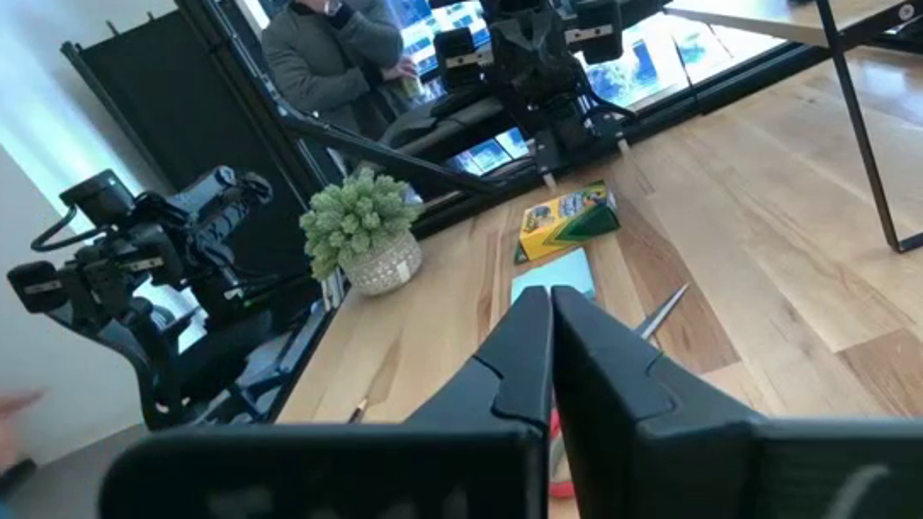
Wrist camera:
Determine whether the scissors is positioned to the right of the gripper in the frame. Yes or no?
Yes
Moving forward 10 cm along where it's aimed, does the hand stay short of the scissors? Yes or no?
Yes
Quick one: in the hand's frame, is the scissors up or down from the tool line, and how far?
That's 15.4 cm down, gripper frame.
